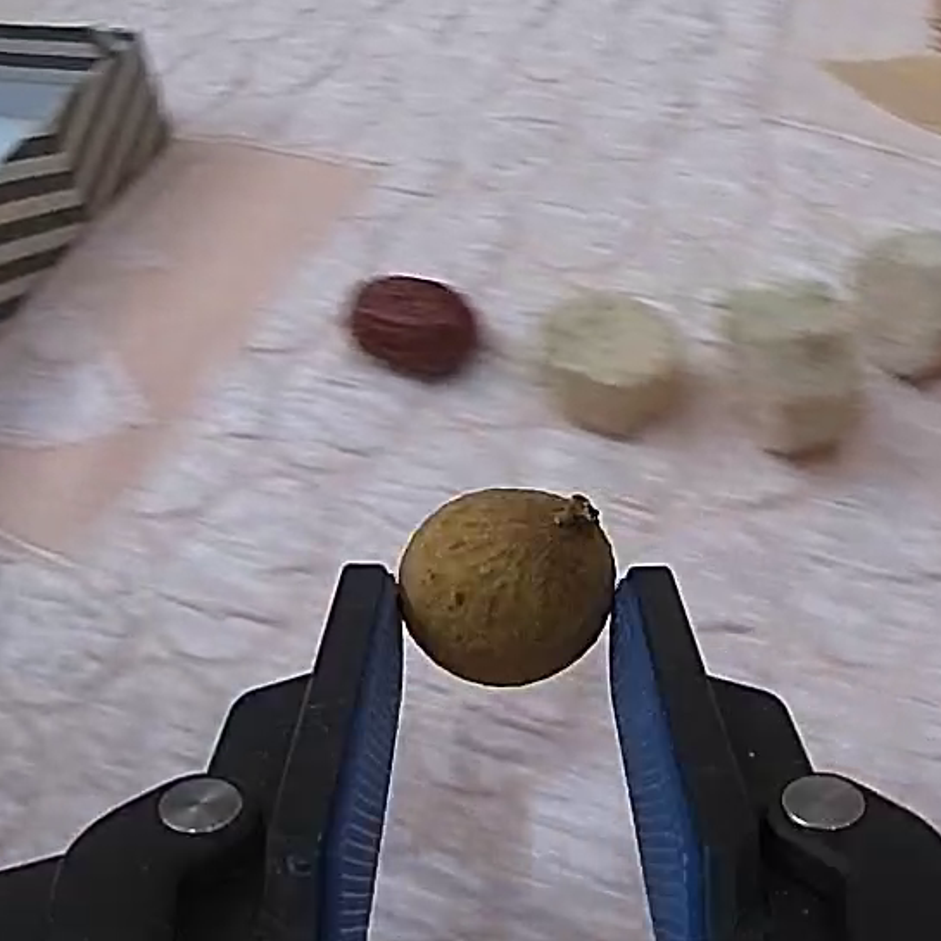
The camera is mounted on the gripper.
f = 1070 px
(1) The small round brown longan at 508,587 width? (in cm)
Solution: My estimate is 2.4 centimeters.
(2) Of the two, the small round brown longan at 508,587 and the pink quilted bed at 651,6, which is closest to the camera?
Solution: The small round brown longan is closer to the camera.
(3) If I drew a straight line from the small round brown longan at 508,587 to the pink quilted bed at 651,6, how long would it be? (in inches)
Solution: About 10.1 inches, straight-line.
